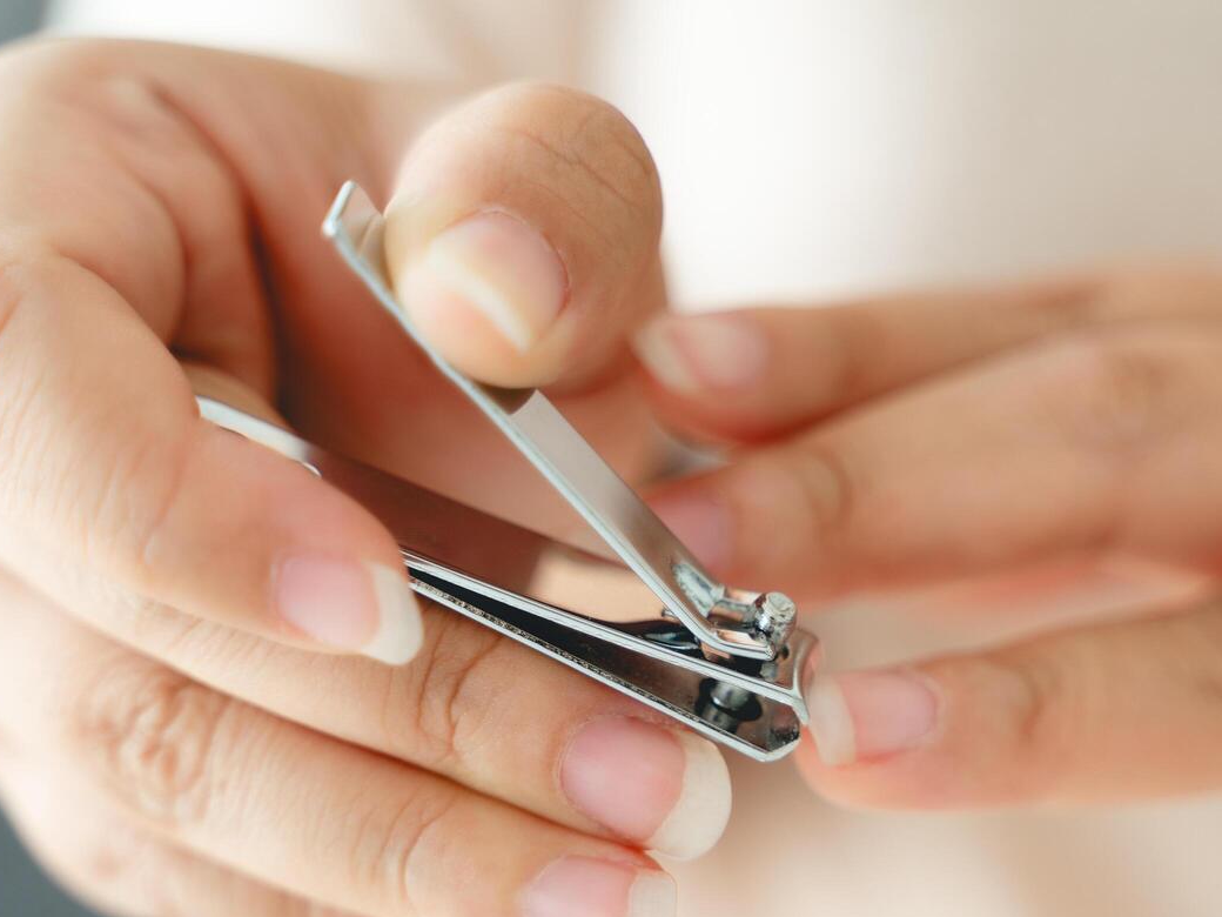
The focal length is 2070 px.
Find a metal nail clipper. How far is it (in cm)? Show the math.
Position in the image: (495, 556)
Opposite edges: (324, 231), (796, 738)
Size in pixels = sqrt((796 - 324)**2 + (738 - 231)**2) = 693 px
Physical size ~ 5.7 cm
Distance = focal length * physical size / size in pixels = 2070 * 5.7 / 693 = 17.0 cm
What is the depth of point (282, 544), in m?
0.153
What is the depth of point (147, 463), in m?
0.152
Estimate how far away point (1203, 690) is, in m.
0.223
